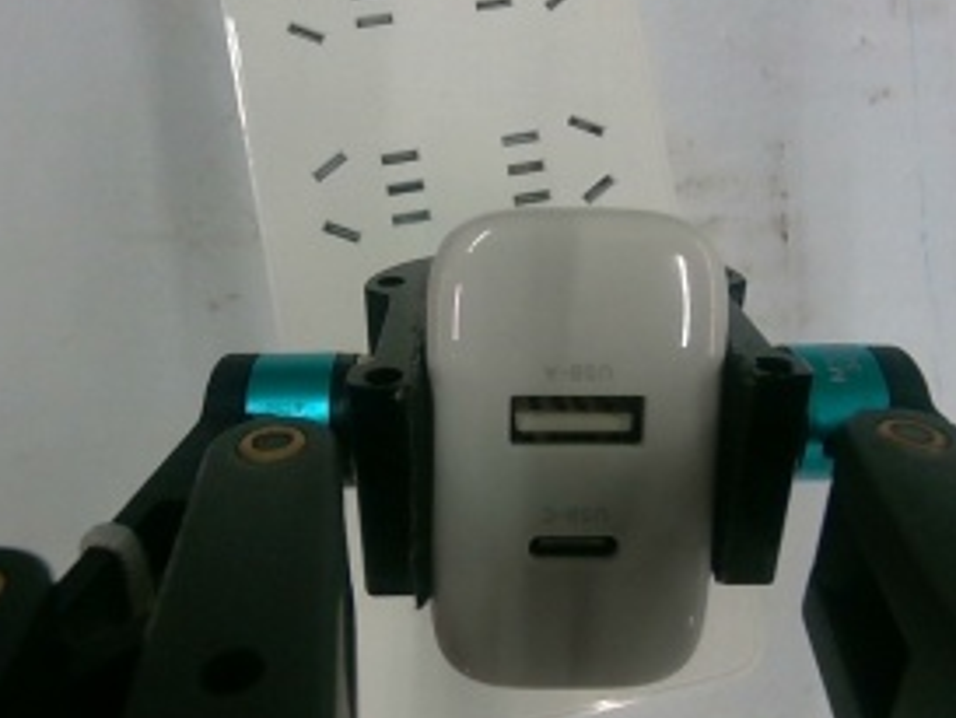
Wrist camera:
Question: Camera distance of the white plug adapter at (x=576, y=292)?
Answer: Estimated at 90 mm.

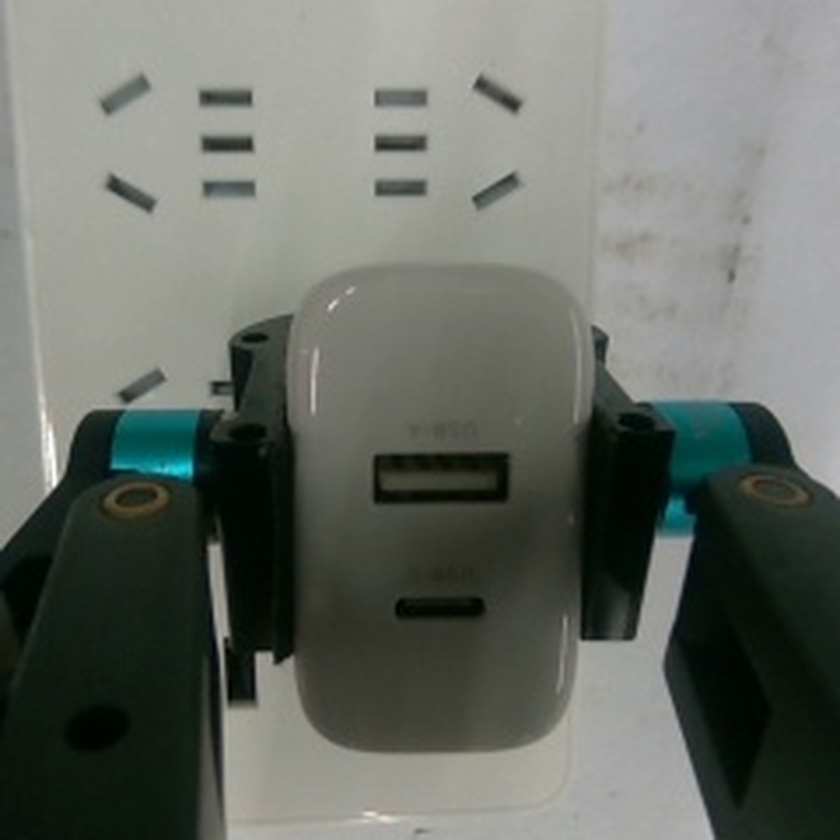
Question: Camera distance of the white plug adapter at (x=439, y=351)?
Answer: Estimated at 88 mm.

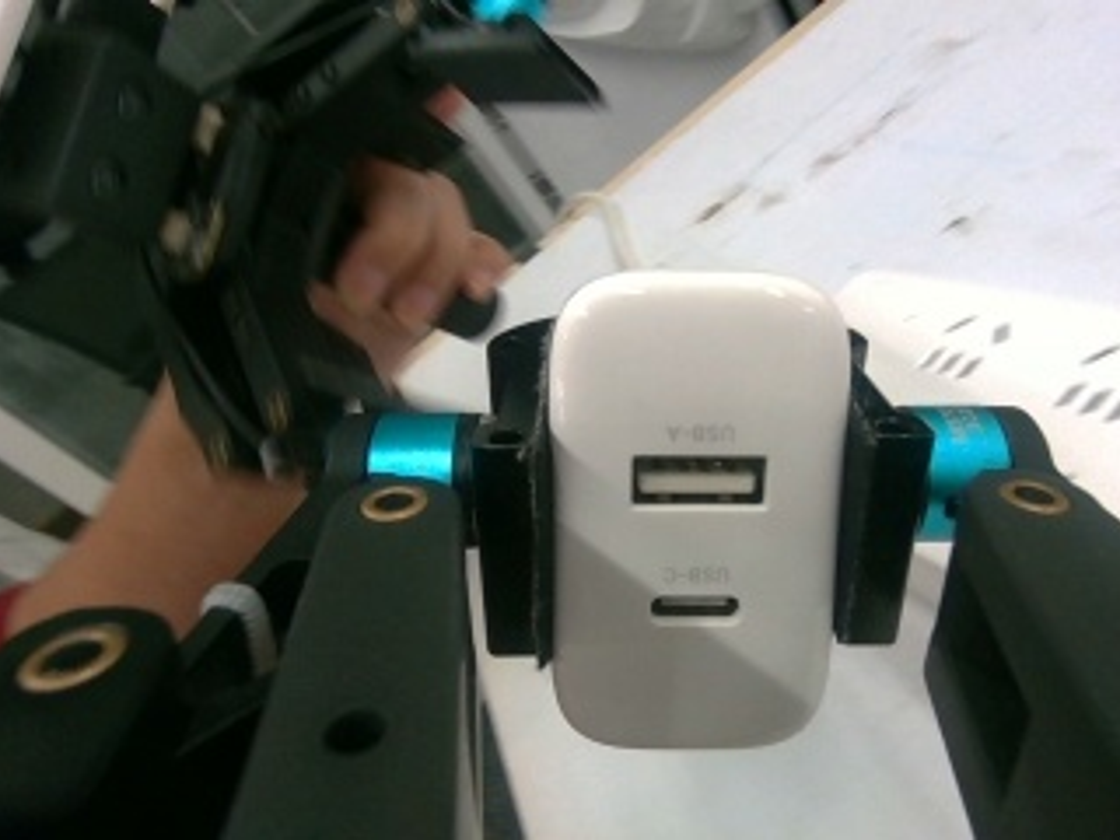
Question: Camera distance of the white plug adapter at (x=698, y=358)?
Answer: Estimated at 87 mm.

